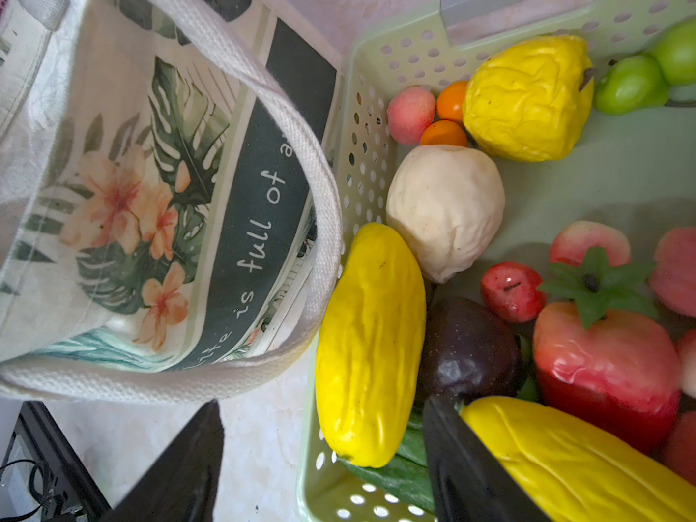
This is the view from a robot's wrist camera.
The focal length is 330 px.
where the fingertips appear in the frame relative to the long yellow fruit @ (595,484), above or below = above
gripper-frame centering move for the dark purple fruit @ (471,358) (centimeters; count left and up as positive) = (-7.8, -4.4)
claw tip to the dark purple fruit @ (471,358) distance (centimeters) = 10.7
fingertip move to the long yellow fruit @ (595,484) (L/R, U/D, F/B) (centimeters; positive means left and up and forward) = (-10.3, -4.7, 0.6)
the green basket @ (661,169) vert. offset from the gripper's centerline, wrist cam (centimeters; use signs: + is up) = 2.9
